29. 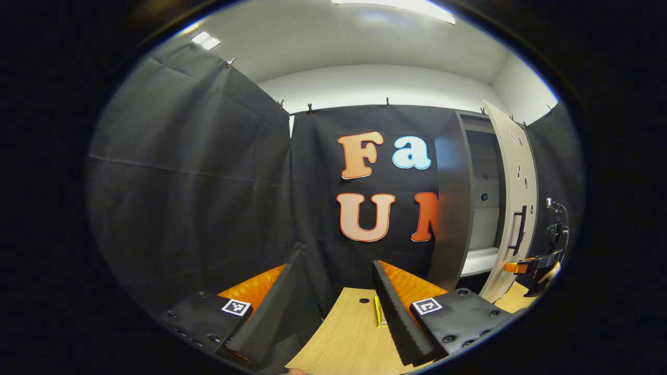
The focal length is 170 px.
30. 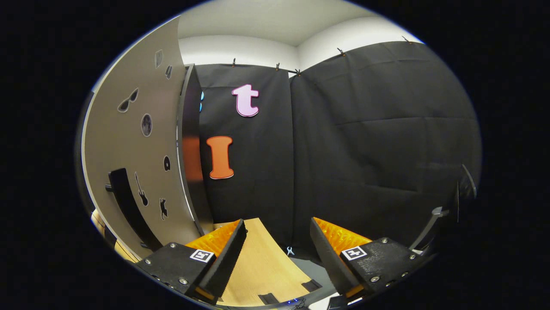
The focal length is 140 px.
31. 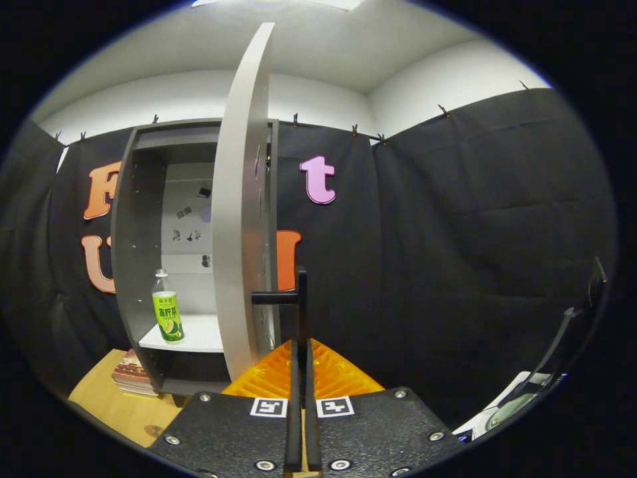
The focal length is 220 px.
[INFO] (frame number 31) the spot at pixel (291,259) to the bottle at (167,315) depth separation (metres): 0.552
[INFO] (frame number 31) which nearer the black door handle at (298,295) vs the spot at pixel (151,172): black door handle at (298,295)
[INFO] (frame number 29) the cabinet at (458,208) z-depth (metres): 0.497
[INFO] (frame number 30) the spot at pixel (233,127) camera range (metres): 0.742
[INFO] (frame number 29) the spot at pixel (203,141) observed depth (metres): 0.430
